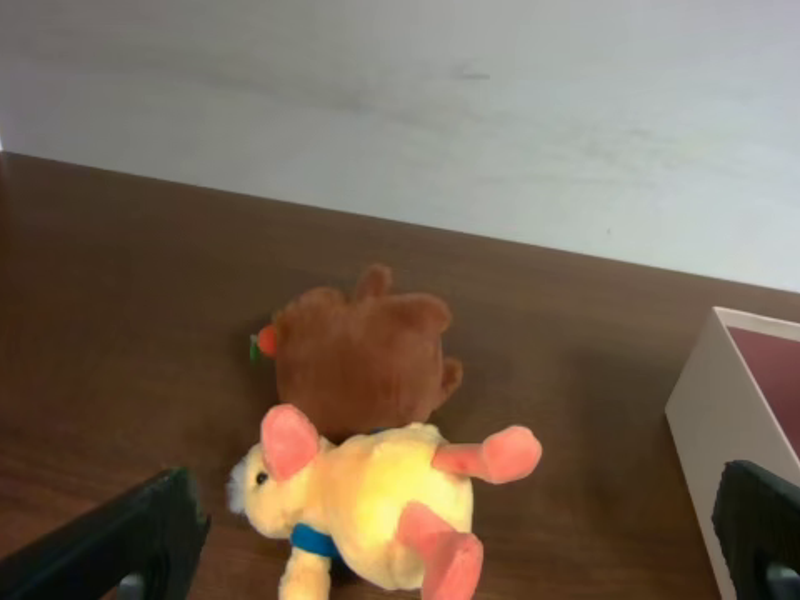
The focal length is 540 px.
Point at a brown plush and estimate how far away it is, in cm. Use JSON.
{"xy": [365, 374], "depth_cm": 28.9}
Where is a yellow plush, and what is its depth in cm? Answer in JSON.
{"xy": [365, 499], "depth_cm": 22.0}
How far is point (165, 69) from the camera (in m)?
0.561
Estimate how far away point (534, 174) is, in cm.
59.0
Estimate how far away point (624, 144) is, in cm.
56.8
